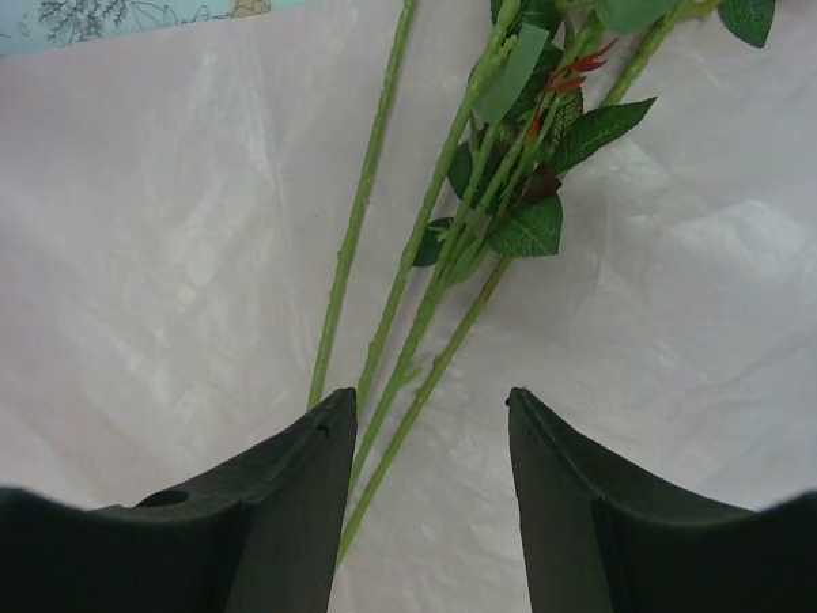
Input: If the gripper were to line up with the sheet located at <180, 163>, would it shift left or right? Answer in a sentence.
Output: To reach the sheet located at <180, 163>, the hand has to go left.
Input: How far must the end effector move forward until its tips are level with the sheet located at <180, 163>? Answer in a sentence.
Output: Counting only the direction the gripper points, the sheet located at <180, 163> is ahead of the jaw tips by 14.3 centimetres.
